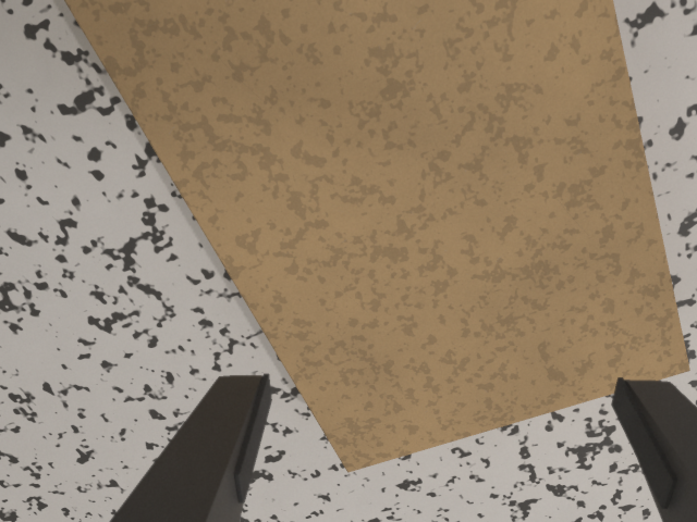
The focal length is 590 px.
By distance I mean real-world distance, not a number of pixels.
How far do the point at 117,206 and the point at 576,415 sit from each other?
8.21 inches

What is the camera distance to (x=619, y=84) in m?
0.16

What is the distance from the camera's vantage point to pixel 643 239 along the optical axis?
0.606ft

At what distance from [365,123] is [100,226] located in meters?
0.11

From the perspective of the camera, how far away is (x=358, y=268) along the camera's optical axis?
19.5 cm

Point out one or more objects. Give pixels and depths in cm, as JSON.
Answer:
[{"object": "box", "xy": [412, 199], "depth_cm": 18.3}]

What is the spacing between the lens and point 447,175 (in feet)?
0.59

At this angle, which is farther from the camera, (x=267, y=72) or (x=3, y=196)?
(x=3, y=196)

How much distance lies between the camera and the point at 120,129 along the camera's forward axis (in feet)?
0.68

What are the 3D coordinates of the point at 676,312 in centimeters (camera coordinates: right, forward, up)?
(11.4, 19.7, -1.8)

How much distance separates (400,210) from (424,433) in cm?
9.4

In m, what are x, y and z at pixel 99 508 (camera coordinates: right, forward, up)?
(-0.121, 0.294, -0.121)

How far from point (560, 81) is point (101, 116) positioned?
0.492 feet

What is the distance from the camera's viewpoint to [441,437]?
8.96 inches

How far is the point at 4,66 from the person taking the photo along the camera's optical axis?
199 mm

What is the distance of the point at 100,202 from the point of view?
219mm

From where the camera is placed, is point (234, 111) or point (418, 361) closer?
point (234, 111)

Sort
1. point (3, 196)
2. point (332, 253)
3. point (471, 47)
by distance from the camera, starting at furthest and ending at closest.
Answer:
point (3, 196) → point (332, 253) → point (471, 47)
